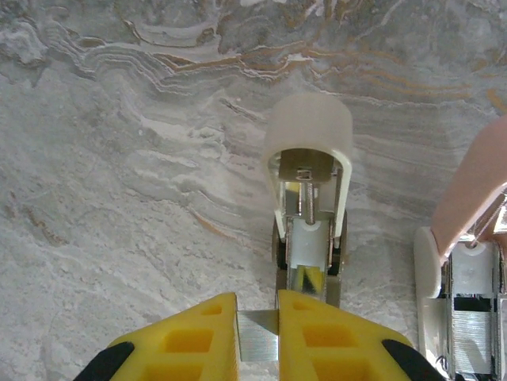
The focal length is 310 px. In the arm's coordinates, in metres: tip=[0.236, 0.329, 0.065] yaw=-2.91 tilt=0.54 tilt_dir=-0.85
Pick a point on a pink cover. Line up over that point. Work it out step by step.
Pink cover: pixel (479, 180)
Going straight down, the gripper lands at: (261, 303)
Offset right in the image ≈ 0.057 m
Offset up in the image ≈ 0.036 m
Image right, in the arm's axes = (cos(yaw), sin(yaw)) = (cos(-2.91), sin(-2.91)) = (-0.973, -0.230)
Image up, in the arm's axes = (-sin(yaw), cos(yaw)) = (0.230, -0.973)
Move = offset right · image right + offset up · image up = 0.057 · (-0.973, -0.230) + 0.036 · (0.230, -0.973) = (-0.047, -0.048) m
Goal = tip + move = (0.236, 0.329) + (-0.047, -0.048) = (0.189, 0.281) m
Length of the move = √((-0.047)² + (-0.048)²) = 0.067 m
Lined up before moving (within 0.02 m)? 0.067 ≥ 0.02, so no
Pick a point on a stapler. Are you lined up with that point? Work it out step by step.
Stapler: pixel (306, 166)
Going straight down, the gripper lands at: (261, 303)
Offset right in the image ≈ 0.018 m
Offset up in the image ≈ 0.040 m
Image right, in the arm's axes = (cos(yaw), sin(yaw)) = (cos(-2.91), sin(-2.91)) = (-0.973, -0.230)
Image up, in the arm's axes = (-sin(yaw), cos(yaw)) = (0.230, -0.973)
Move = offset right · image right + offset up · image up = 0.018 · (-0.973, -0.230) + 0.040 · (0.230, -0.973) = (-0.008, -0.043) m
Goal = tip + move = (0.236, 0.329) + (-0.008, -0.043) = (0.228, 0.286) m
Length of the move = √((-0.008)² + (-0.043)²) = 0.044 m
Lined up (within 0.02 m)? 0.044 ≥ 0.02, so no
